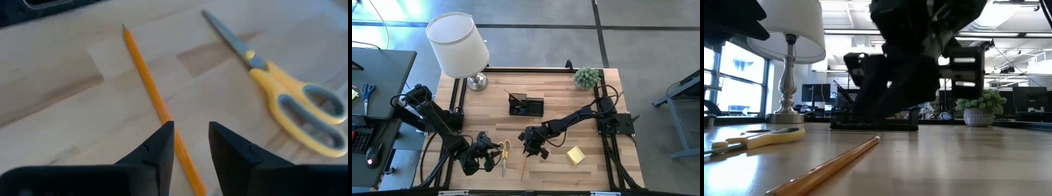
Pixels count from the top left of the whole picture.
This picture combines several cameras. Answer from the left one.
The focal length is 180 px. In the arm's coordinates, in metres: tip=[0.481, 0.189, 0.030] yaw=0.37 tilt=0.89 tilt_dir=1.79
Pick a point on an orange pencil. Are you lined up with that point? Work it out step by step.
Orange pencil: pixel (146, 81)
Going straight down, the gripper lands at: (184, 142)
Gap right in the image ≈ -0.033 m
Gap up in the image ≈ 0.051 m
Image right, in the arm's axes = (cos(yaw), sin(yaw)) = (cos(0.37), sin(0.37)) = (0.932, 0.362)
Image up, in the arm's axes = (-sin(yaw), cos(yaw)) = (-0.362, 0.932)
Move = gap right × image right + gap up × image up = -0.033 × (0.932, 0.362) + 0.051 × (-0.362, 0.932) = (-0.049, 0.036) m
New position = tip + move = (0.481, 0.189) + (-0.049, 0.036) = (0.432, 0.225) m
Distance to move = √((-0.049)² + 0.036²) = 0.061 m
Lined up (within 0.02 m)? 0.061 ≥ 0.02, so no
